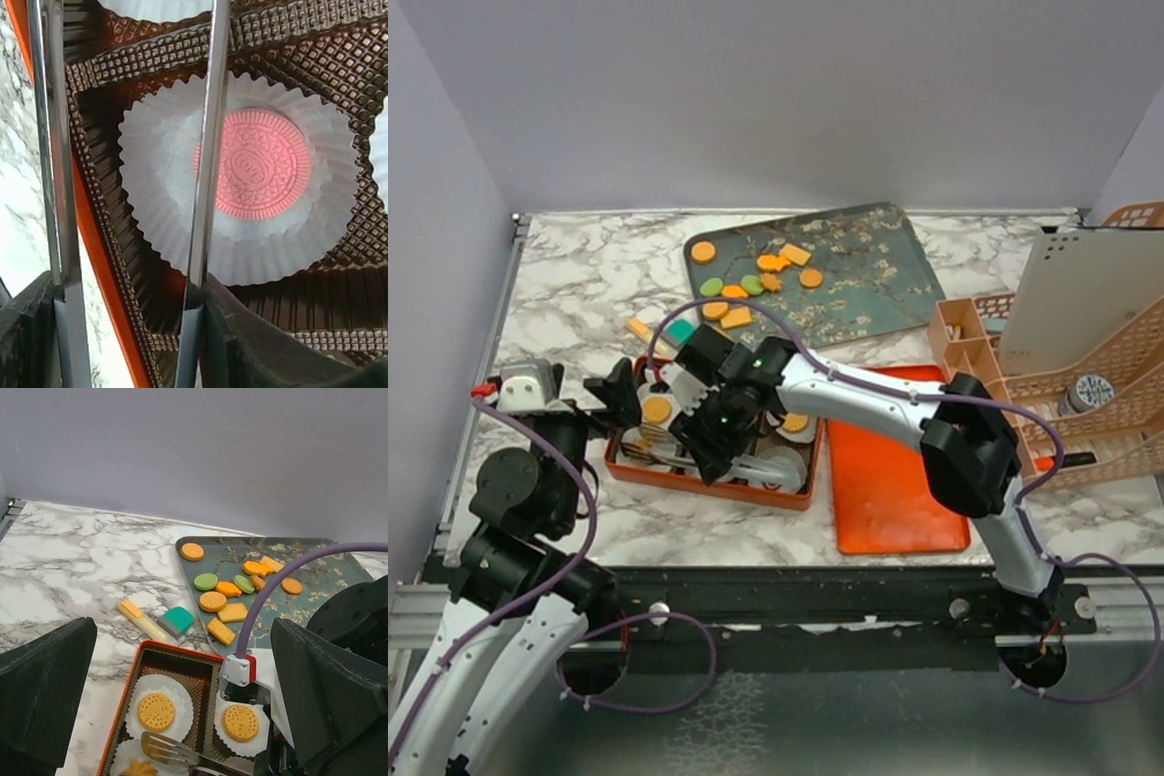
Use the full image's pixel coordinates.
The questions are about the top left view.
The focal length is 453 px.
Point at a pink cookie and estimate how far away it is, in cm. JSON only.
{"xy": [251, 164], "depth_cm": 17.2}
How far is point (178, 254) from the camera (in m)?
0.185
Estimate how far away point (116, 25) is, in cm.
16.9
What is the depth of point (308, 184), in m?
0.169
